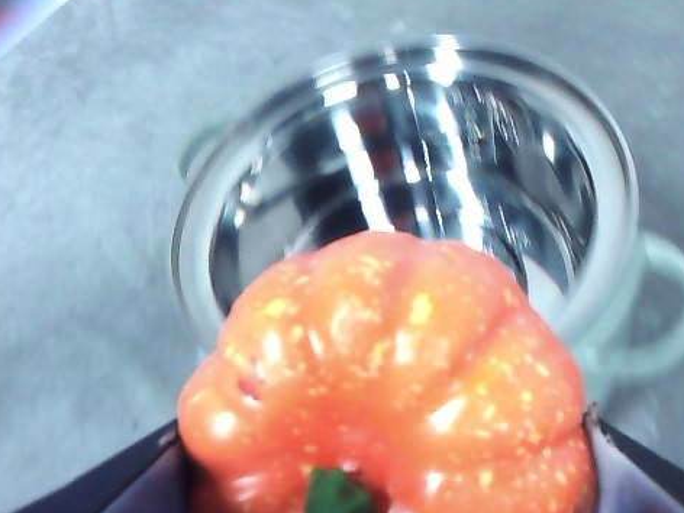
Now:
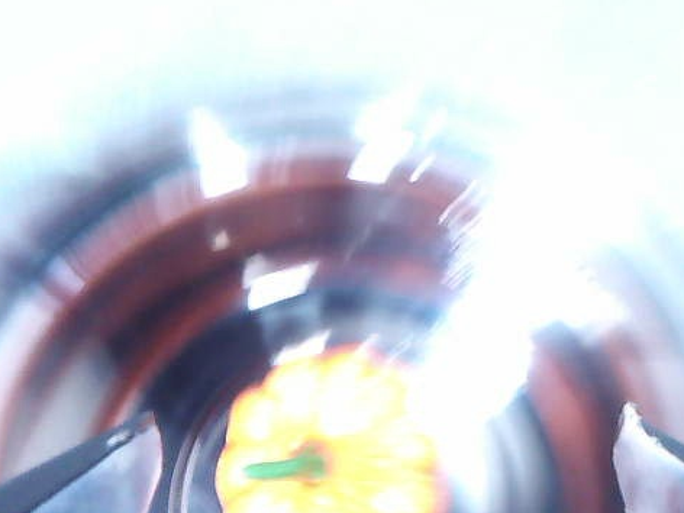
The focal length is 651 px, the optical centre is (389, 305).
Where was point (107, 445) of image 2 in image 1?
on the gripper
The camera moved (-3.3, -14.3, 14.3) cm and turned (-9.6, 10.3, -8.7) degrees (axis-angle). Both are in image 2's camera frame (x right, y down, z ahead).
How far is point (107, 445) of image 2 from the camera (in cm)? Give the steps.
Same point in image 1: it moves with the camera, so can't triangulate
Depth by eye ≈ 11.1 cm
